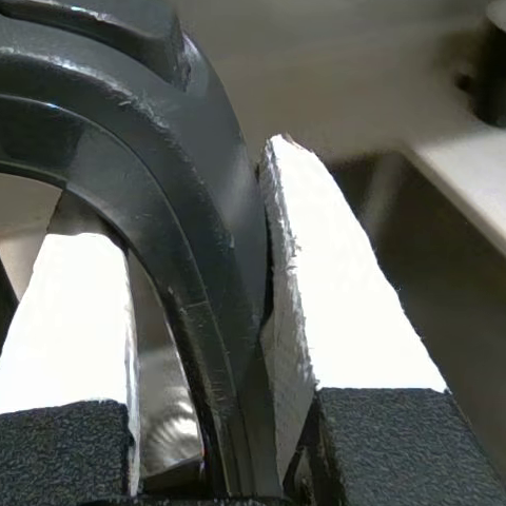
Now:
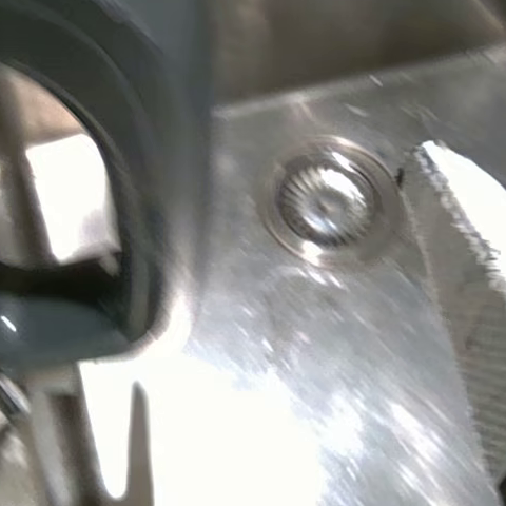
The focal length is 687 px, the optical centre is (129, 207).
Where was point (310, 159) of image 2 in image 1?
[165, 413]
